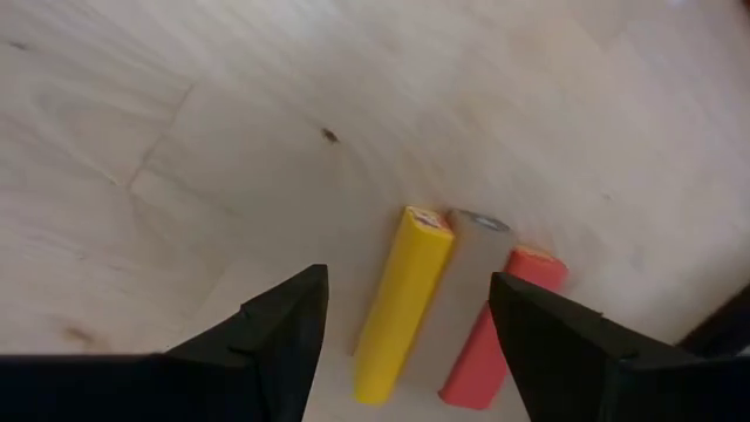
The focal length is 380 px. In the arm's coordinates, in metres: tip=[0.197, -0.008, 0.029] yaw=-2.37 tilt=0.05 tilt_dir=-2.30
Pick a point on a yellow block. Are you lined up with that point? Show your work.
Yellow block: at (420, 247)
Where the gripper would land: (405, 248)
Gap right in the picture ≈ 0.004 m
Gap up in the picture ≈ 0.001 m
Picture right, in the arm's axes = (cos(yaw), sin(yaw)) = (cos(-2.37), sin(-2.37)) = (-0.717, -0.697)
Picture up, in the arm's axes = (-sin(yaw), cos(yaw)) = (0.697, -0.717)
Move = gap right × picture right + gap up × picture up = 0.004 × (-0.717, -0.697) + 0.001 × (0.697, -0.717) = (-0.002, -0.004) m
Target = tip + move = (0.197, -0.008) + (-0.002, -0.004) = (0.195, -0.012) m
Length of the move = √((-0.002)² + (-0.004)²) = 0.004 m
Lined up (within 0.02 m)? 0.004 < 0.02, so yes
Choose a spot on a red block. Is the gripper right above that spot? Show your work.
Red block: at (481, 368)
Where the gripper would land: (405, 248)
Gap right in the picture ≈ 0.033 m
Gap up in the picture ≈ -0.055 m
Picture right, in the arm's axes = (cos(yaw), sin(yaw)) = (cos(-2.37), sin(-2.37)) = (-0.717, -0.697)
Picture up, in the arm's axes = (-sin(yaw), cos(yaw)) = (0.697, -0.717)
Move = gap right × picture right + gap up × picture up = 0.033 × (-0.717, -0.697) + (-0.055) × (0.697, -0.717) = (-0.062, 0.016) m
Target = tip + move = (0.197, -0.008) + (-0.062, 0.016) = (0.135, 0.008) m
Length of the move = √((-0.062)² + 0.016²) = 0.064 m
Lined up (within 0.02 m)? 0.064 ≥ 0.02, so no
